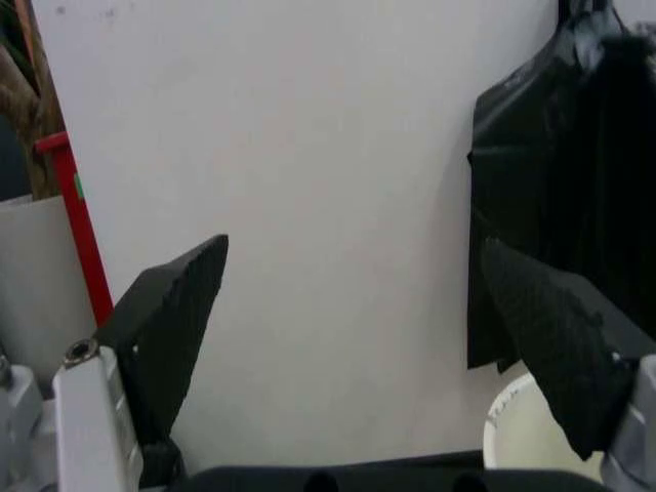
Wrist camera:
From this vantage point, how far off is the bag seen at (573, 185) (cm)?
45.9 cm
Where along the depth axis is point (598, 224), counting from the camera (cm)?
47.2 cm
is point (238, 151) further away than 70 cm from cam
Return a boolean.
false
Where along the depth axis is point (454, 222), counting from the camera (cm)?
52.3 cm
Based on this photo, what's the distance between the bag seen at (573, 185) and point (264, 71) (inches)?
18.0 in
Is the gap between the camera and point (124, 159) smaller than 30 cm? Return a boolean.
false
